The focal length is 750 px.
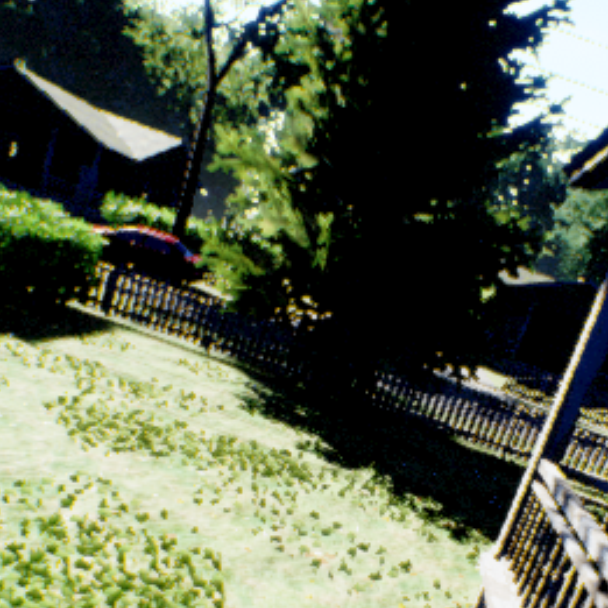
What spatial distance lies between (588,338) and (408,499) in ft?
18.6

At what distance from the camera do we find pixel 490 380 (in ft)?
120

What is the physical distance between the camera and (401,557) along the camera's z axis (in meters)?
8.52

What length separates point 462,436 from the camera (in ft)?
57.7

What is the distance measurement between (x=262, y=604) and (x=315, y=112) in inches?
463

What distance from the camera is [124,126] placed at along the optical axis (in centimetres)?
5260

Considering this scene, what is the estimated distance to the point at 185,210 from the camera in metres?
36.7

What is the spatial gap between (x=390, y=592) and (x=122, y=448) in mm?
3876

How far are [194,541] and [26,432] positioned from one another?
9.43ft

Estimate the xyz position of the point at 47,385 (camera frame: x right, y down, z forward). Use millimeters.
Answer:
(-3661, 1283, 11274)

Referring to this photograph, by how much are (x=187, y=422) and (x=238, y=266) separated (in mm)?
6062

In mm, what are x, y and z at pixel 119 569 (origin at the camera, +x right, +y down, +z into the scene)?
(-1566, 2286, 6244)

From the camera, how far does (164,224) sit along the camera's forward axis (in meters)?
40.2

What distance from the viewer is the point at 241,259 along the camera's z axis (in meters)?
16.2

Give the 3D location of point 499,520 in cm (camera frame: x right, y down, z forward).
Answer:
(321, 354, 1150)

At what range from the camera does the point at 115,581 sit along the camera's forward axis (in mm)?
6009

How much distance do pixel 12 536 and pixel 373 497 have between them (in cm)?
564

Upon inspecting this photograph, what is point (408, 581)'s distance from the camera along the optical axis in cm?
786
